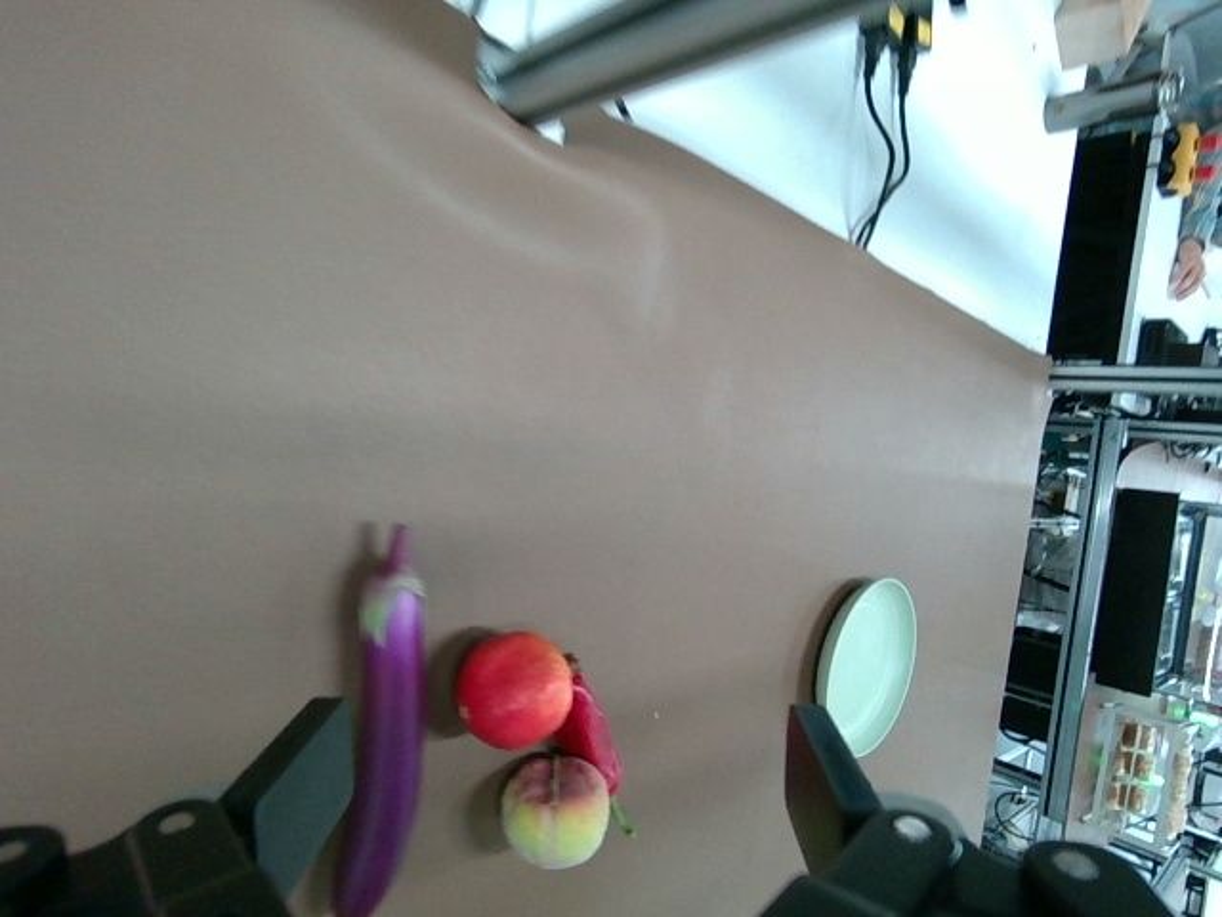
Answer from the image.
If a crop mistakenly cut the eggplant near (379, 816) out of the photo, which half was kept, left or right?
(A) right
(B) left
A
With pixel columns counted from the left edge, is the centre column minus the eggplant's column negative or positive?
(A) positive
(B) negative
A
